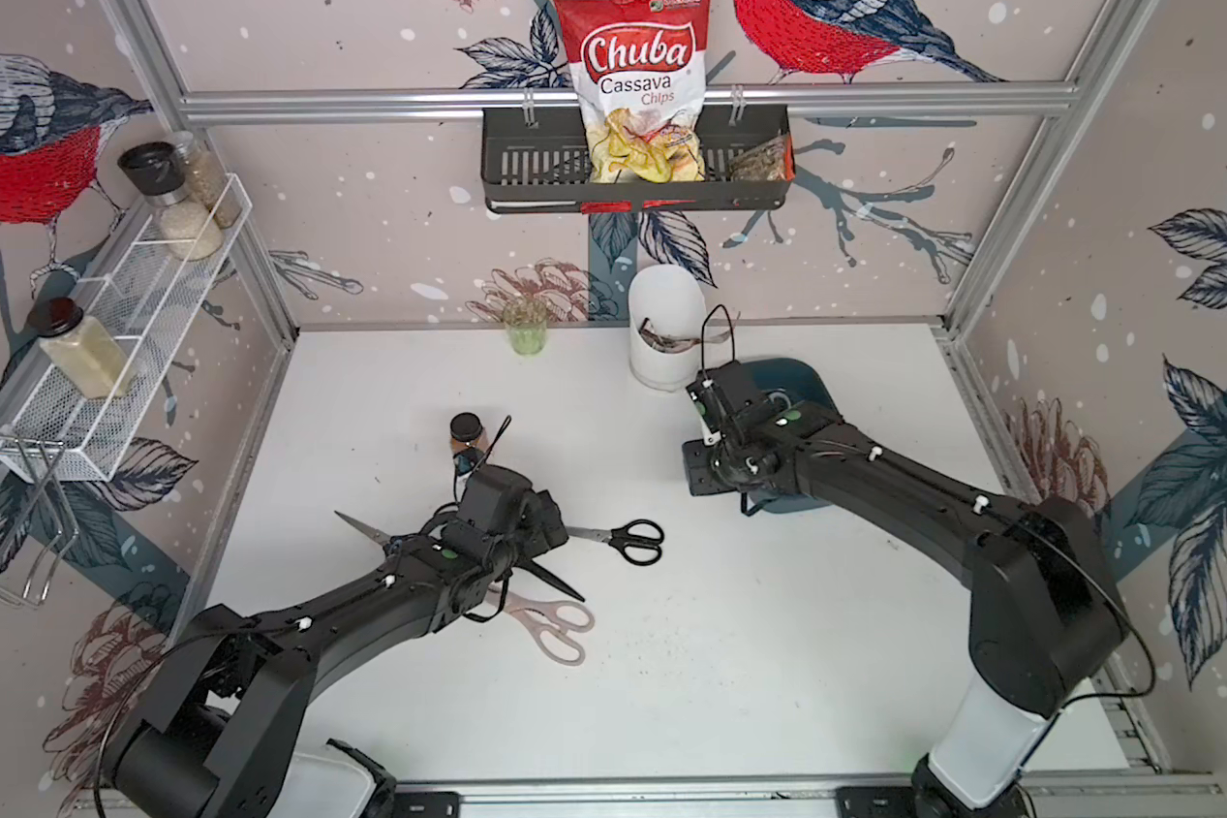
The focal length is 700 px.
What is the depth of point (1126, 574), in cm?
90.2
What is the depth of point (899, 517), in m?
0.550
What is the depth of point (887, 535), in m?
0.580
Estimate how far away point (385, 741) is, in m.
0.806
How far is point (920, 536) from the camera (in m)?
0.538
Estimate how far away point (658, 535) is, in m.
0.968
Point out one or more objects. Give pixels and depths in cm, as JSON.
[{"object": "black scissors", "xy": [639, 539], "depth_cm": 96.5}, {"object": "pink kitchen scissors", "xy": [552, 625], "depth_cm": 89.4}, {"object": "green glass cup", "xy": [526, 340], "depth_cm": 114.7}, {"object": "glass jar behind on shelf", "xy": [222, 202], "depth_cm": 88.0}, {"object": "yellow spice jar on shelf", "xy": [86, 352], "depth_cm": 67.5}, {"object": "black-lid spice jar on shelf", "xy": [187, 230], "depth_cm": 84.0}]
